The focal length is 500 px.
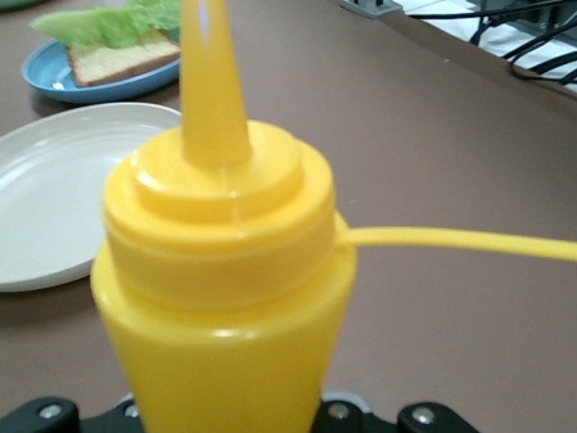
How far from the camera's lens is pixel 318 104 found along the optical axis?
431mm

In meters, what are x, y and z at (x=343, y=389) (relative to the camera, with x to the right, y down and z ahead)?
(0.025, 0.080, 0.233)

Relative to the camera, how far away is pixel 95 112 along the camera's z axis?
0.42 meters

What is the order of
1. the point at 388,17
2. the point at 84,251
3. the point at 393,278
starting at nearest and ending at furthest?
1. the point at 393,278
2. the point at 84,251
3. the point at 388,17

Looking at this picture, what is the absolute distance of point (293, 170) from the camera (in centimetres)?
7.2

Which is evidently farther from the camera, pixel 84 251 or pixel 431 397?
pixel 84 251

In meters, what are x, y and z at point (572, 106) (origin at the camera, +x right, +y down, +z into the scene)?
(0.224, -0.087, 0.385)

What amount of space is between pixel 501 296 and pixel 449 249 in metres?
0.04

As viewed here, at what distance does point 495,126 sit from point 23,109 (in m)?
0.44

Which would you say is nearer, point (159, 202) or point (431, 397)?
point (159, 202)

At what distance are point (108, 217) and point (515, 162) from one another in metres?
0.33

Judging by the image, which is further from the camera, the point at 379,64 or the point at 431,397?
the point at 379,64

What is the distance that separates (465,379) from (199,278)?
0.20 metres

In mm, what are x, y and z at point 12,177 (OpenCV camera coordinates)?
(-216, -30, 386)

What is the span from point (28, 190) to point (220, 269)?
36.0cm

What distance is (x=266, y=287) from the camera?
7.0cm

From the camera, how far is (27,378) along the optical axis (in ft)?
0.84

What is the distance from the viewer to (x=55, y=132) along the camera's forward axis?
41.6cm

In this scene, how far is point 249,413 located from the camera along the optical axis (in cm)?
8.0

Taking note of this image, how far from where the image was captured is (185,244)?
0.07 m

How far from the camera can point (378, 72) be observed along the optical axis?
464 millimetres

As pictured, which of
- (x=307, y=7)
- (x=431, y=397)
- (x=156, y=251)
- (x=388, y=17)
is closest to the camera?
(x=156, y=251)

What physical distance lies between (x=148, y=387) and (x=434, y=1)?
63.0 centimetres
